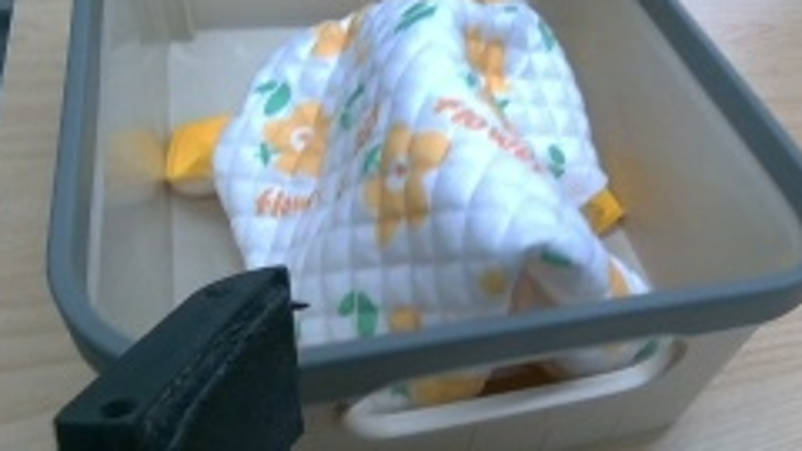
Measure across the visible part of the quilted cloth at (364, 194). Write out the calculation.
Physical span: about 12.6 cm
Endpoints: (236, 237), (585, 121)
Span in pixels = sqrt((585 - 236)^2 + (237 - 121)^2) = 368 px
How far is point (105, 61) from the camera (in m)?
0.206
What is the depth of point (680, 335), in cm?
17.6
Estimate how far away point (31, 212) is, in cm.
26.5
